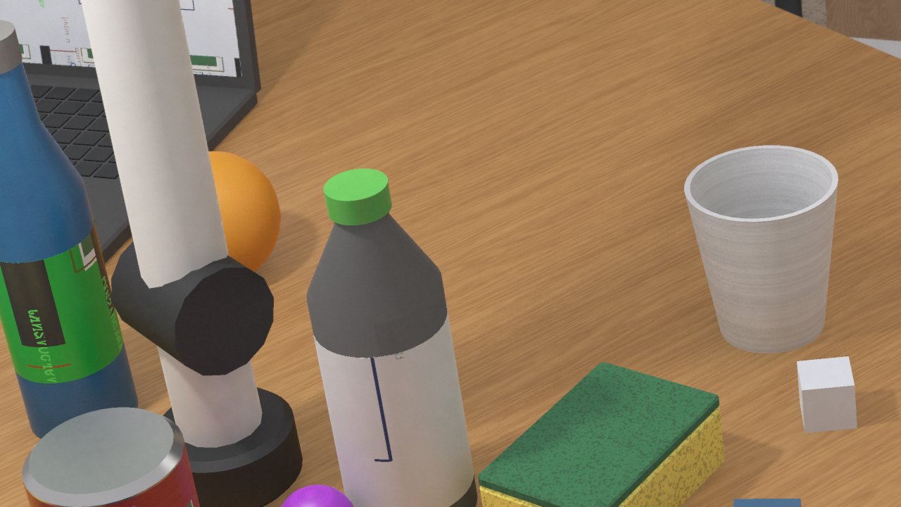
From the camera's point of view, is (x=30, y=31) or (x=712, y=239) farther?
(x=30, y=31)

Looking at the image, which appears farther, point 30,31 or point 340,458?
point 30,31

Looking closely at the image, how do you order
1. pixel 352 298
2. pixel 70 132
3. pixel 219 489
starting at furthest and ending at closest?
pixel 70 132 → pixel 219 489 → pixel 352 298

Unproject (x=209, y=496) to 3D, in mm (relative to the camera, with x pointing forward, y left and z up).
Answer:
(1179, 121, -121)

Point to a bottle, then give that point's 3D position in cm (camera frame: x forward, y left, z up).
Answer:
(387, 356), at (109.4, 2.9, -4.8)

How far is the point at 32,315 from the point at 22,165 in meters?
0.084

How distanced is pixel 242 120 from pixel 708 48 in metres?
0.314

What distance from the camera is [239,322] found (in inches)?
45.14

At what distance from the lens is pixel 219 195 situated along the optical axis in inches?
52.93

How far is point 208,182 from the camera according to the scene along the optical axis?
1123mm

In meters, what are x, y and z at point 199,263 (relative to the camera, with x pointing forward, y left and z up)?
(1.131, 0.121, -0.005)

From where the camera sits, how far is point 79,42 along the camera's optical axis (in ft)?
5.323

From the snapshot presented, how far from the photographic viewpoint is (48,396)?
125.1 centimetres

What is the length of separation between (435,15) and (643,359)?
482 millimetres

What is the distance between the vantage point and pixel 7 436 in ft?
4.201

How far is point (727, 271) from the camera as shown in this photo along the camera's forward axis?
1.224 m

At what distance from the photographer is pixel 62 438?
1072 millimetres

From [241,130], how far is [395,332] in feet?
1.629
